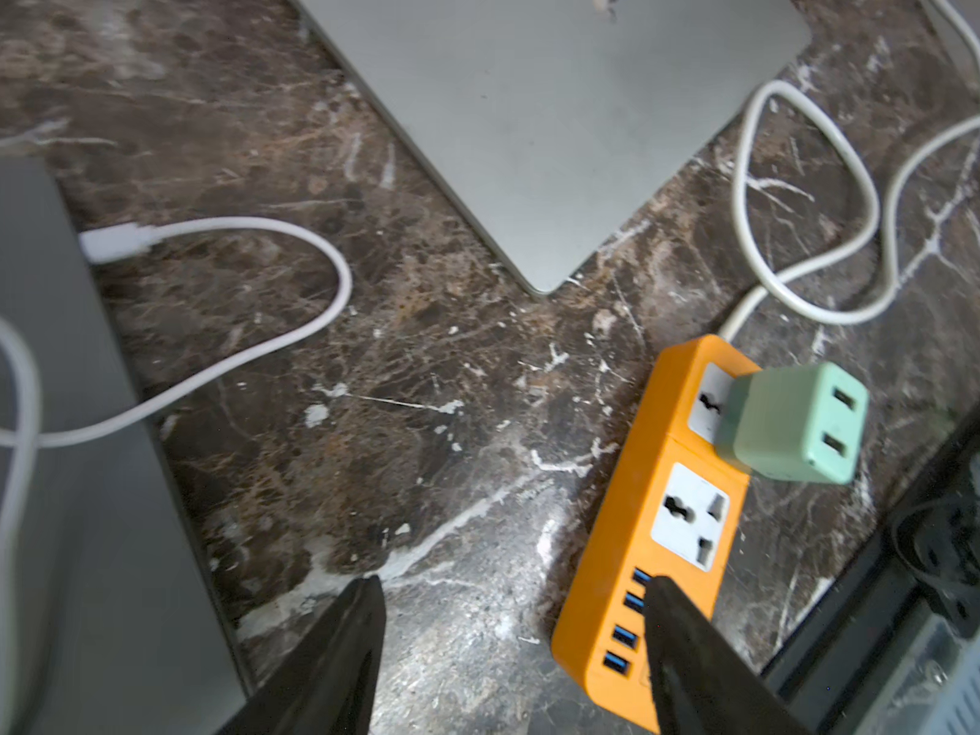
Q1. Question for the scene: gripper goes 3.9 inches ahead in its facing direction — is the orange power strip at (639,530) still beyond it?
Options: Yes | No
A1. No

Q2. Tell me whether the white plug at (117,240) is above or below the gripper axis in the wrist view, and how far.
Options: 2.3 inches down | 2.3 inches up
A2. 2.3 inches up

Q3. Teleop check — nudging the hand 4 inches forward, would it still be short of the green adapter at (792,423)?
Options: Yes | No
A3. No

Q4. What's the approach distance from the fingertips to the white plug at (117,240)?
Options: 3.6 inches | 5.4 inches | 8.2 inches | 12.3 inches
A4. 3.6 inches

